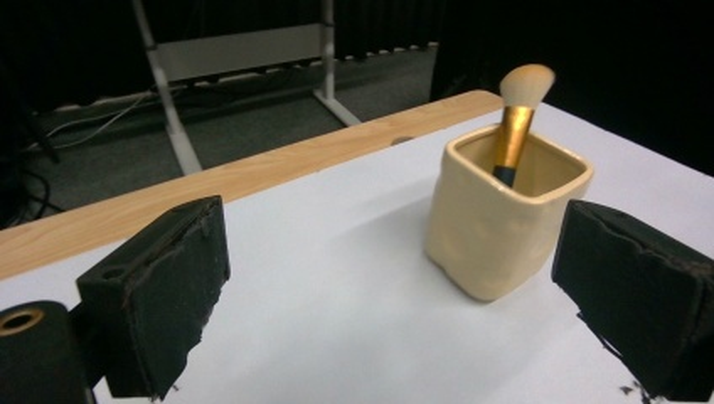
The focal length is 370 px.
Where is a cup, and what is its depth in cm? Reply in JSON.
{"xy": [494, 223], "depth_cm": 24.0}
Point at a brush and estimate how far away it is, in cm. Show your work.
Location: (526, 83)
Endpoints: (493, 167), (533, 65)
Size in the image = √((533 − 493)² + (167 − 65)²) = 110 px
Real size ≈ 7.9 cm
Depth = focal length × real size / size in the image = 370 × 7.9 / 110 = 26.6 cm
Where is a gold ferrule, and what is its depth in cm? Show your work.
Location: (516, 120)
Endpoints: (505, 165), (519, 106)
Size in the image = √((519 − 505)² + (165 − 106)²) = 61 px
Real size ≈ 4.5 cm
Depth = focal length × real size / size in the image = 370 × 4.5 / 61 = 27.3 cm
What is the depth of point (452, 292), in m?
0.301
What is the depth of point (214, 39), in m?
1.521
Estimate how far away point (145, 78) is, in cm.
187.3
